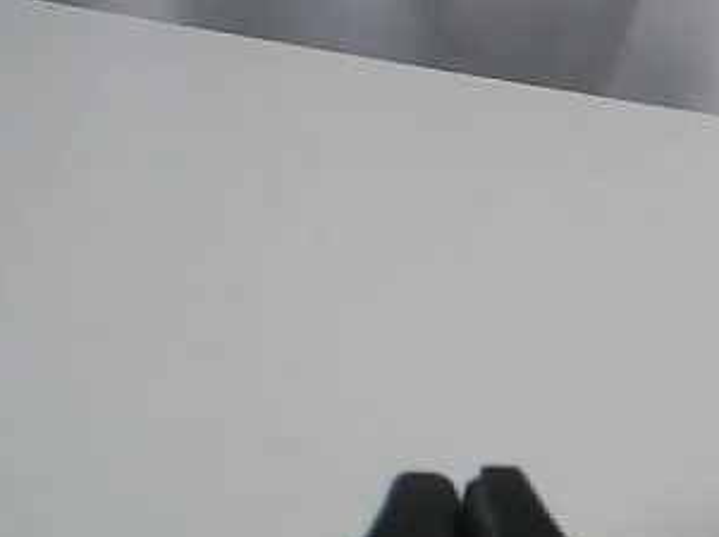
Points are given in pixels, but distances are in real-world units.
distance from the point at (13, 359) to the point at (622, 173)	29.9 cm.
the point at (10, 137) observed depth	55.9 cm.
which farther the point at (622, 173) vs the point at (192, 39)	The point at (192, 39).
measured depth of the point at (371, 449)	39.5 cm.
the point at (13, 359) or the point at (13, 516) nearer camera	The point at (13, 516).
